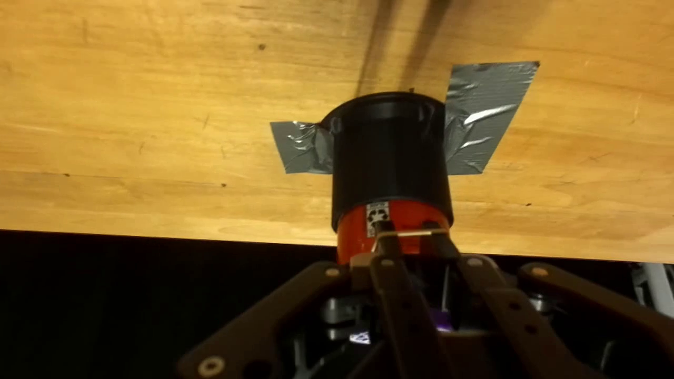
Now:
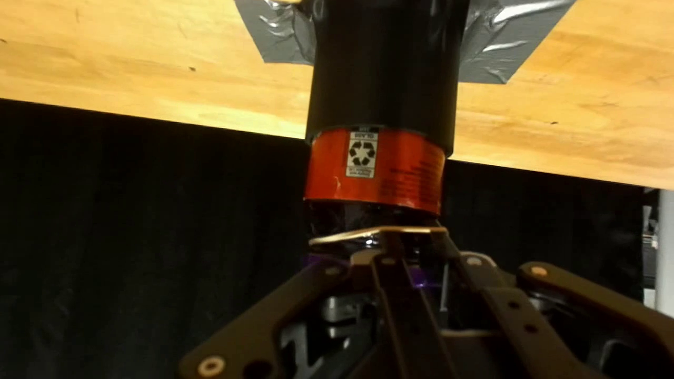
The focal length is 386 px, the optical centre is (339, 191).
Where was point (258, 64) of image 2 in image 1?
[280, 175]
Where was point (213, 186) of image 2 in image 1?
[220, 305]
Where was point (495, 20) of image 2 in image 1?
[465, 122]
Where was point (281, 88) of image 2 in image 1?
[297, 195]
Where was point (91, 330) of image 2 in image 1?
out of view
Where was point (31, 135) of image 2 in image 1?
[42, 271]
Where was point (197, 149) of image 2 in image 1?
[204, 271]
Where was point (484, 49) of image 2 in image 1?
[461, 146]
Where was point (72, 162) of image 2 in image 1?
[80, 295]
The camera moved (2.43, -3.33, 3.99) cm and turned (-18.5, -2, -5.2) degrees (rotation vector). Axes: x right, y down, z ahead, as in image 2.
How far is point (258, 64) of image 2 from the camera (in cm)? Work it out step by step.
Match in image 1: (280, 175)
Lens distortion: small
Corrected for the turn = (280, 175) rotated by (18.5, 2, 5.2) degrees = (298, 39)
Shift in x = 298 - 258 = 40 px
Pixels from centre = 298 - 339 = -41 px
Depth = (focal length * move right - pixels from centre * move ahead) / shift = (386 * 2.43 - (-41) * 3.99) / 40 = (937.98 - (-163.59)) / 40 = 1101.57 / 40 = 27.5 cm
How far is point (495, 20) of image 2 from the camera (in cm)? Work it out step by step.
Match in image 1: (465, 122)
Lens distortion: small
Corrected for the turn = (465, 122) rotated by (18.5, 2, 5.2) degrees = (509, -7)
Shift in y = -7 - 20 = -27 px
Pixels from centre = -7 - 191 = -198 px
Depth = (focal length * move down - pixels from centre * move ahead) / shift = (386 * (-3.33) - (-198) * 3.99) / (-27) = (-1285.38 - (-790.02)) / (-27) = -495.36 / (-27) = 18.3 cm
